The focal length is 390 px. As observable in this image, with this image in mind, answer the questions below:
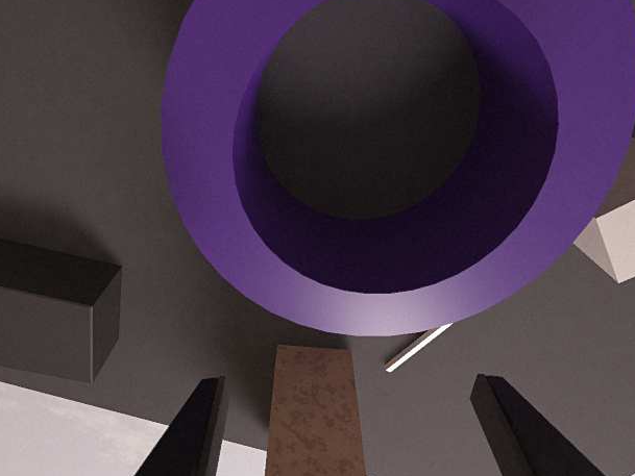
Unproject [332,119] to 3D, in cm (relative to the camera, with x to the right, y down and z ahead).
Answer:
(0.5, -4.1, 13.8)

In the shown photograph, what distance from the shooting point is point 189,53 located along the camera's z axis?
8.3cm

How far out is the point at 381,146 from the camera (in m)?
0.143

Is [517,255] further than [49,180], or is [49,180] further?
[49,180]

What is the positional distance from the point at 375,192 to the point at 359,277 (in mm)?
43

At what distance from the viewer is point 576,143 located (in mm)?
94

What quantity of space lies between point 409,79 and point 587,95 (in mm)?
56

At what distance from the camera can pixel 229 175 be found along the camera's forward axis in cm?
9.6

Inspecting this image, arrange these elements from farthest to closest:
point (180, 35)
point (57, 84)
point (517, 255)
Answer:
point (57, 84) → point (517, 255) → point (180, 35)

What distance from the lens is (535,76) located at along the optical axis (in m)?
0.095

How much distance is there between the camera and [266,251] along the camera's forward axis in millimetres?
107

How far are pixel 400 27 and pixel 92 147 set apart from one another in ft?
0.369

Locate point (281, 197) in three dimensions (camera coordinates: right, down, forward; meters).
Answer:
(-0.013, -0.014, 0.139)

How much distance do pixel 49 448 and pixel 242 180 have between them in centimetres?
23.9

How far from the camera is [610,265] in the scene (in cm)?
13.5

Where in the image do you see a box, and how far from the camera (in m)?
(315, 447), 0.145 m

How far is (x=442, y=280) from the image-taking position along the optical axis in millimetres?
113

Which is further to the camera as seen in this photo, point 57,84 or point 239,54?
point 57,84
